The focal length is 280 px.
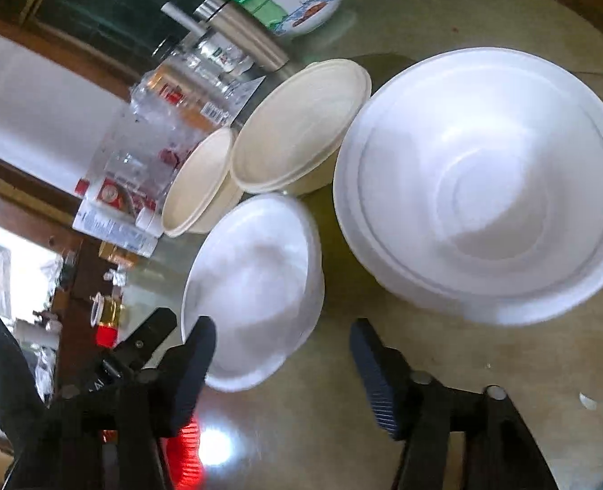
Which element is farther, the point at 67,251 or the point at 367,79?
the point at 67,251

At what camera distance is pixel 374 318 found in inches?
7.23

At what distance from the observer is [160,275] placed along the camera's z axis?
42.8 centimetres

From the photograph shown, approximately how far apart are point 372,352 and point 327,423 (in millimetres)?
122

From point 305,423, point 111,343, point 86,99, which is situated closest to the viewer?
point 305,423

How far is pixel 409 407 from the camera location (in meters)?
0.066

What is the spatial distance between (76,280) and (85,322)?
0.814ft

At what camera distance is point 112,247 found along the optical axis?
0.423 m

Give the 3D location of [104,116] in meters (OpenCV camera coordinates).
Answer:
(-1.154, -0.793, 1.211)

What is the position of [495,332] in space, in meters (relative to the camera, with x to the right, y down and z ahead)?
(0.116, 0.050, 0.128)

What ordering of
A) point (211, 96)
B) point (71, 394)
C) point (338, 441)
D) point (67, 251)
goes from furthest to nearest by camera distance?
1. point (67, 251)
2. point (211, 96)
3. point (338, 441)
4. point (71, 394)

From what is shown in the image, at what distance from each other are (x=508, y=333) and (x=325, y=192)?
17.8 cm

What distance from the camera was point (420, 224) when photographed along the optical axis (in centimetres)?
14.6

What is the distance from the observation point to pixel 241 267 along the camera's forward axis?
0.702 feet

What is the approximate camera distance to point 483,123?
5.21 inches

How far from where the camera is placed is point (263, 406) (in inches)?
8.22

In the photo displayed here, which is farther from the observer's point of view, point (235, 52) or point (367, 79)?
point (235, 52)

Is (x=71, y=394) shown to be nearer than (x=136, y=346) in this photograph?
Yes

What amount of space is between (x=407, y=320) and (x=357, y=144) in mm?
113

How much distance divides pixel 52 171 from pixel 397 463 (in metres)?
2.198

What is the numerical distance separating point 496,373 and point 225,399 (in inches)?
9.37

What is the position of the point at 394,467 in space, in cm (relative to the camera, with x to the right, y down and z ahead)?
(6.3, 14.0, 12.7)

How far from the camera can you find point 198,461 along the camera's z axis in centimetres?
21.7
